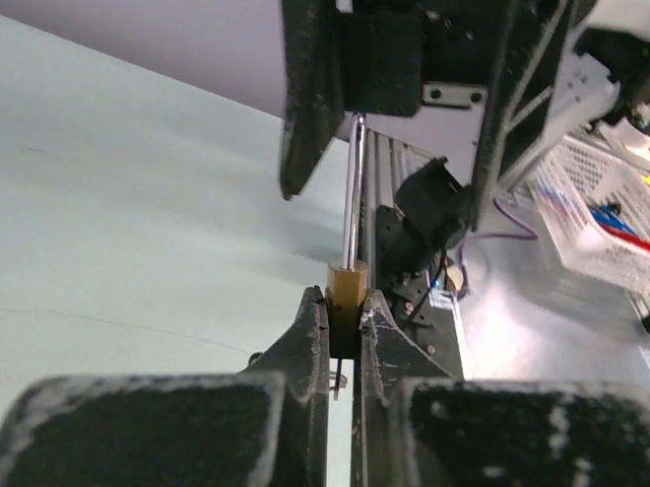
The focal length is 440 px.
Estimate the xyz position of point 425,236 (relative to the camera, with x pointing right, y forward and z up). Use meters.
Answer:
(0.115, 0.491, 0.008)

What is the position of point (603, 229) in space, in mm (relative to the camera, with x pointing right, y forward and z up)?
(445, 663, 22)

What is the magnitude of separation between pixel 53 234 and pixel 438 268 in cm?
43.5

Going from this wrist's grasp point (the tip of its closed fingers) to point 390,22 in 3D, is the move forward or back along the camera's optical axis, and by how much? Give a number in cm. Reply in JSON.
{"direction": "forward", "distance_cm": 4.3}

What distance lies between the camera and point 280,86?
73.6 centimetres

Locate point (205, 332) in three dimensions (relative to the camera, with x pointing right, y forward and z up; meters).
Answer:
(-0.113, 0.426, -0.085)

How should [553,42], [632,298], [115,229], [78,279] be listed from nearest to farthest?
[553,42] < [78,279] < [115,229] < [632,298]

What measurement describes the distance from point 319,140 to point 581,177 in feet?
3.006

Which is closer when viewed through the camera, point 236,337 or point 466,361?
point 236,337

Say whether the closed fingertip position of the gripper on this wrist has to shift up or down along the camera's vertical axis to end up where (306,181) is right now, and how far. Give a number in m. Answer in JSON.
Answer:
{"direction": "up", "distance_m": 0.046}

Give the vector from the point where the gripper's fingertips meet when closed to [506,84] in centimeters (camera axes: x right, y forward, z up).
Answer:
(5.5, 0.0, 7.5)

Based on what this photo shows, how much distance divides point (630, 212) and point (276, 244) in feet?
2.499

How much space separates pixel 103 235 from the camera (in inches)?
18.11

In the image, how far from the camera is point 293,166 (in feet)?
0.578

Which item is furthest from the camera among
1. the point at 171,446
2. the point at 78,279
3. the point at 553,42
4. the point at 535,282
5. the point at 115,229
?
the point at 535,282

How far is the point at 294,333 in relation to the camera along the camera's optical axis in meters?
0.103

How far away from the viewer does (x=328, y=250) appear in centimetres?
55.9

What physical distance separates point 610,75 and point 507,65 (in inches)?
14.90

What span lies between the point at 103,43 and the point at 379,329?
0.780 m

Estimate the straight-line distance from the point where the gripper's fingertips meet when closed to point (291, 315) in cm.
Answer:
33.3

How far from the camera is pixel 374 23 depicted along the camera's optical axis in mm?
194

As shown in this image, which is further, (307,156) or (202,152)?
(202,152)

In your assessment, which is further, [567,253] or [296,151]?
[567,253]

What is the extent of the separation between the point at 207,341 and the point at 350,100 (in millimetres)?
288

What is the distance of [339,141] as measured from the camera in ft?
2.442

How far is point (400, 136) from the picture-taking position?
2.645ft

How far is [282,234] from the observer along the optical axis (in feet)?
1.798
